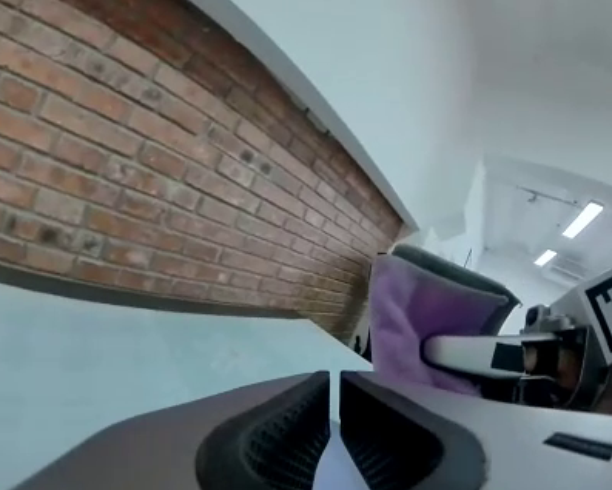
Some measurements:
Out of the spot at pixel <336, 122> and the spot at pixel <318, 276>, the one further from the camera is the spot at pixel <318, 276>.
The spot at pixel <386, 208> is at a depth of 49 in.
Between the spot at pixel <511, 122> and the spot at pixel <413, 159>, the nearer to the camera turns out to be the spot at pixel <413, 159>.
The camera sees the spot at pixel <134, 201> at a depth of 19 in.
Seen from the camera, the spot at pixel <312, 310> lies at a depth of 42 in.
